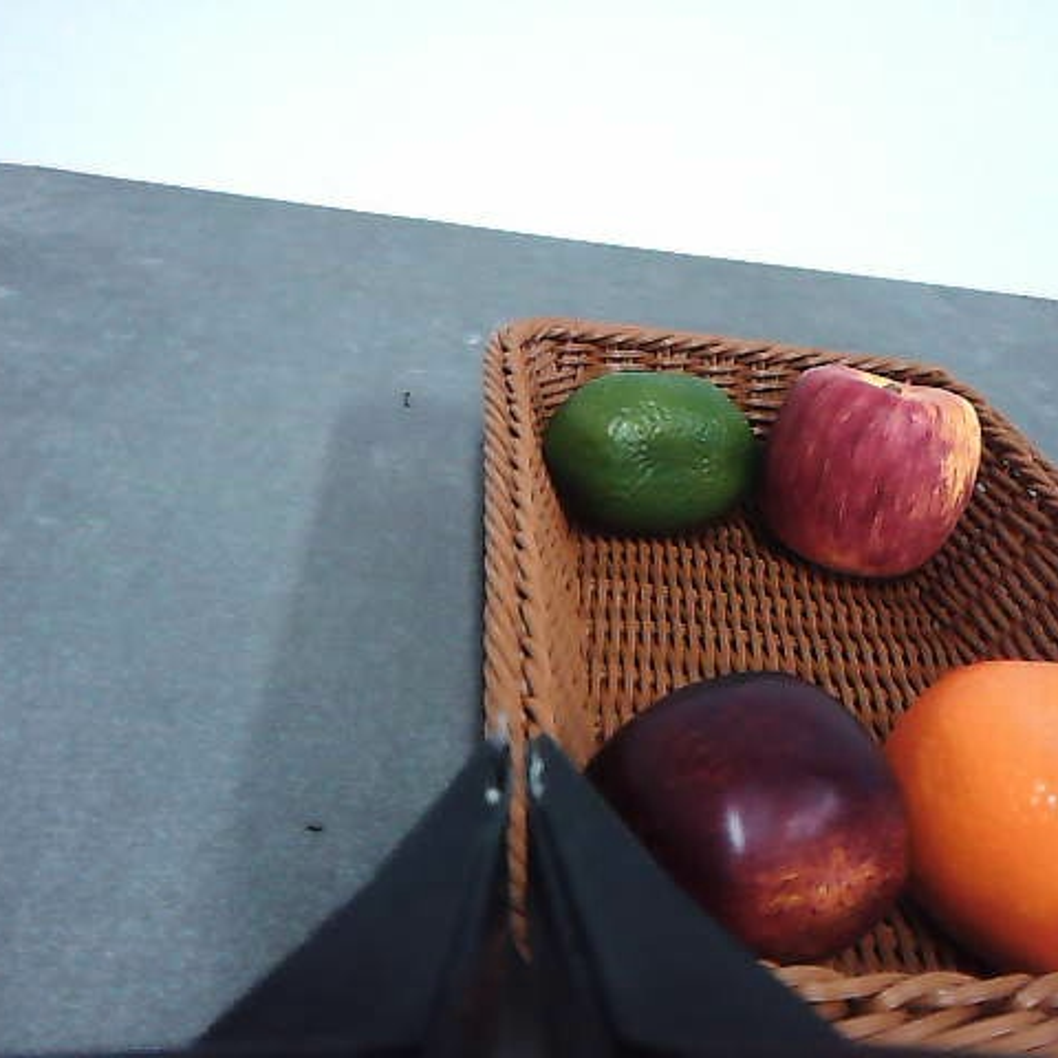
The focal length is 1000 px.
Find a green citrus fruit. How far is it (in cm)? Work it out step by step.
Pixel: (651, 452)
Edge pixels: (650, 371), (650, 534)
Span in the image = 534 - 371 = 163 px
Actual span: about 5.9 cm
Distance = focal length * actual span / span in the image = 1000 * 5.9 / 163 = 36.2 cm
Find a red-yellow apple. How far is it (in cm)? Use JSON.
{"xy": [871, 468], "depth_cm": 33.1}
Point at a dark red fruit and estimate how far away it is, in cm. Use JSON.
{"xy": [763, 805], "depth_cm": 19.4}
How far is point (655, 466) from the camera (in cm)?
34.4
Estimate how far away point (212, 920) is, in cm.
23.1
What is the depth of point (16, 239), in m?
0.568
